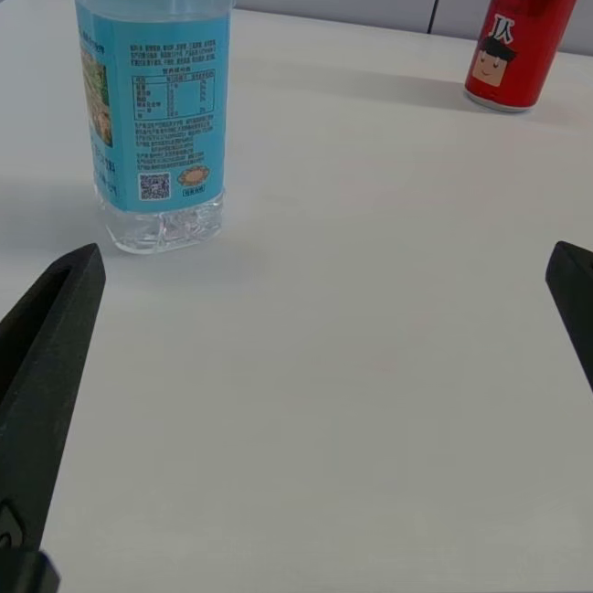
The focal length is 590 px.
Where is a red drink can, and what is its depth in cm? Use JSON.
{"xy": [522, 58], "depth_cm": 42.6}
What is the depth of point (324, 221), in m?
0.32
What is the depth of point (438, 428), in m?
0.22
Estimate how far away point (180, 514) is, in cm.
18.5
